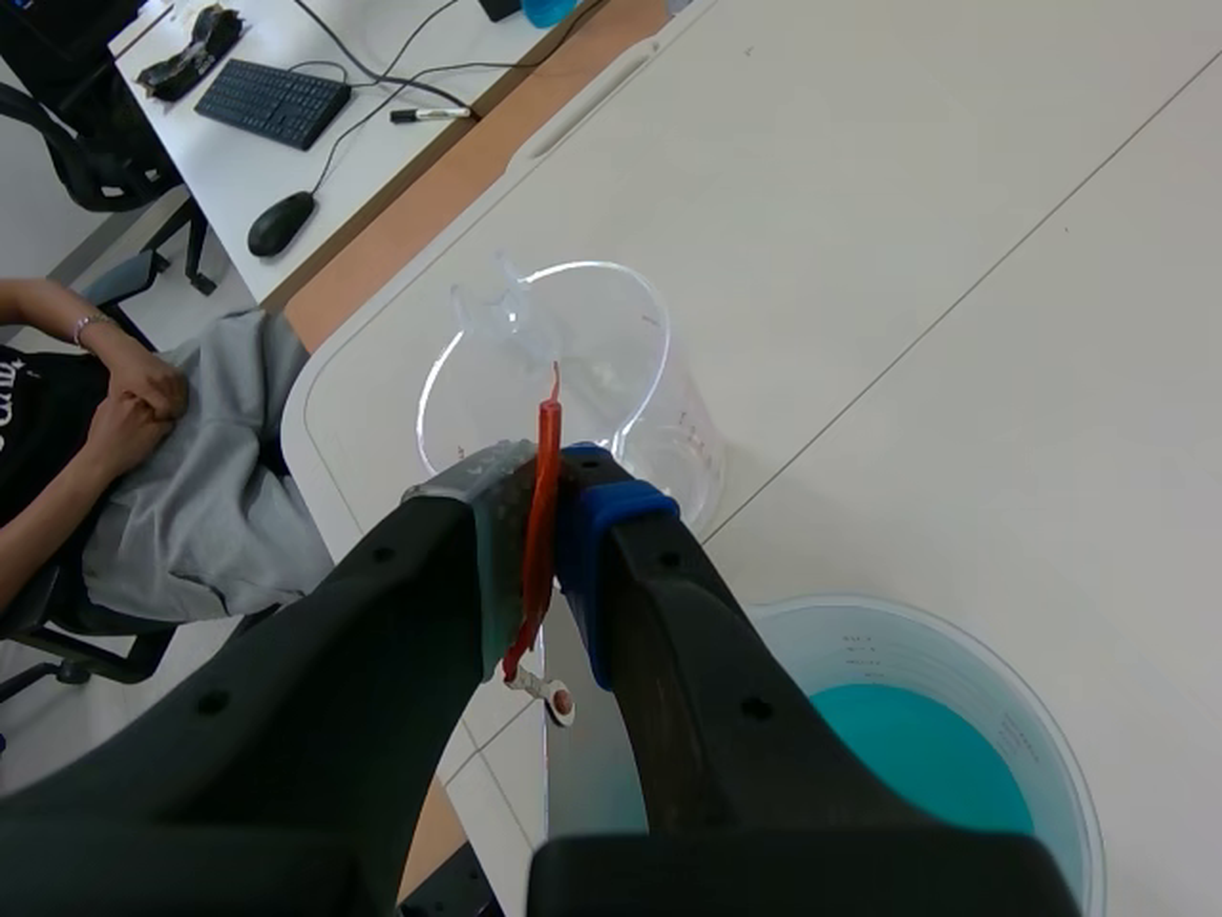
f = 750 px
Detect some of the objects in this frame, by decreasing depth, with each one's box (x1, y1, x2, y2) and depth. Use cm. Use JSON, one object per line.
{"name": "black office chair", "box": [0, 84, 216, 296], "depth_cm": 221.4}
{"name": "black keyboard", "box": [195, 59, 351, 151], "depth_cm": 112.4}
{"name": "black computer mouse", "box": [248, 191, 317, 258], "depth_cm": 93.8}
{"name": "black office chair", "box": [0, 252, 275, 703], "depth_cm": 93.5}
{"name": "clear plastic measuring jug", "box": [416, 256, 724, 535], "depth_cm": 22.9}
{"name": "clear container with blue liquid", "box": [748, 596, 1106, 917], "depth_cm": 20.7}

